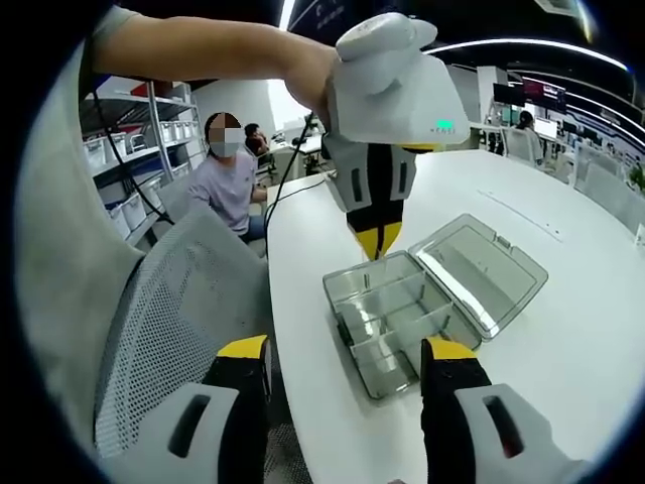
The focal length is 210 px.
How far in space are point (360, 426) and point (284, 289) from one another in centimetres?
22.6

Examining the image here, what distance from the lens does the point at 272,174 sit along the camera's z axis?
3.280 m

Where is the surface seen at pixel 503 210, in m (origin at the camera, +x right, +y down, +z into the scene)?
(0.409, -0.086, 0.408)

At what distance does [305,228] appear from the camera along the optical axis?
1.529 feet

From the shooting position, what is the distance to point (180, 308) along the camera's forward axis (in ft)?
0.604

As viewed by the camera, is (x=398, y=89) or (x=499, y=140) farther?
(x=499, y=140)

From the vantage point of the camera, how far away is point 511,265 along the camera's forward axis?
0.197 m

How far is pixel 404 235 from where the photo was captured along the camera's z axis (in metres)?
0.387

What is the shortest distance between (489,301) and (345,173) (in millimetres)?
202

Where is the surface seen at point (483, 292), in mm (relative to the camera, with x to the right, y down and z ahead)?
(165, 55, 199)

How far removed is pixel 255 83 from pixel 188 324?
4317mm

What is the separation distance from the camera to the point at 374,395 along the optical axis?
17.2 centimetres

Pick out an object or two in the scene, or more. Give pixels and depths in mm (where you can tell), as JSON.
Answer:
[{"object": "box tray", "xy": [388, 318], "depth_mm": 248}, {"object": "grey mesh chair", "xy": [171, 292]}]

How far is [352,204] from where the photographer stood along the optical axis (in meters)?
0.170

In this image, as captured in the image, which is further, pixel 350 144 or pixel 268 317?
pixel 268 317

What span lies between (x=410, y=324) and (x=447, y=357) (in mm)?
103

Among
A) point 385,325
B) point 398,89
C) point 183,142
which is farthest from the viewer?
point 183,142

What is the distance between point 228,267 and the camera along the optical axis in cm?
29.2
